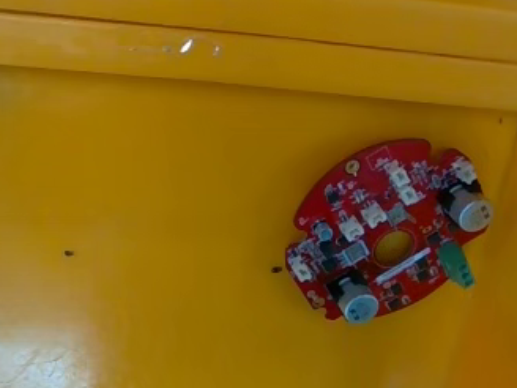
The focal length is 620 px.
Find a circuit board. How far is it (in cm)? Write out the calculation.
Pixel: (386, 223)
Edges: (287, 262), (482, 194)
Size in pixels = sqrt((482 - 287)**2 + (262 - 194)**2) = 207 px
Actual size ~ 8.6 cm
Distance = focal length * actual size / size in pixels = 620 * 8.6 / 207 = 25.8 cm
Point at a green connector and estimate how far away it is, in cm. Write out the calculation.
Pixel: (456, 265)
Edges: (445, 243), (466, 287)
Size in pixels = sqrt((466 - 445)**2 + (287 - 243)**2) = 49 px
Actual size ~ 2.1 cm
Distance = focal length * actual size / size in pixels = 620 * 2.1 / 49 = 26.6 cm
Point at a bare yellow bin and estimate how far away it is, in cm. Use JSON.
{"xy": [90, 37], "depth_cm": 18.1}
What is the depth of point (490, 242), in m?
0.289
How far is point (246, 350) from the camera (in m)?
0.301
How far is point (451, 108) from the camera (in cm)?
26.7
